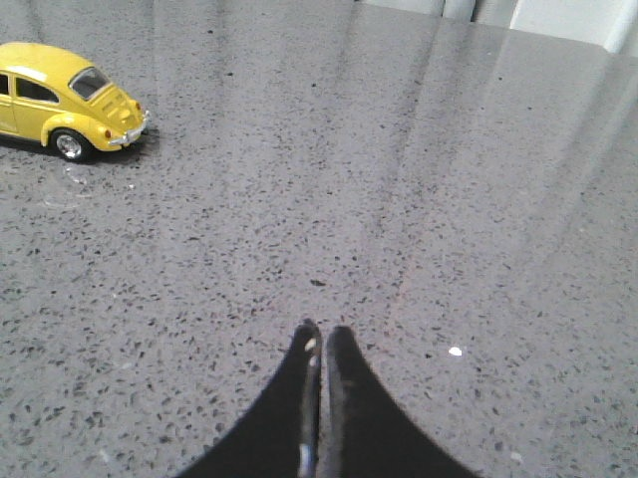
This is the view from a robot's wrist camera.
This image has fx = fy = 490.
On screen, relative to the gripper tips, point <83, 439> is lower.
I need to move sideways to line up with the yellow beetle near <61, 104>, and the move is 5 inches left.
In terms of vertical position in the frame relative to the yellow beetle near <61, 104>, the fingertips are further down.
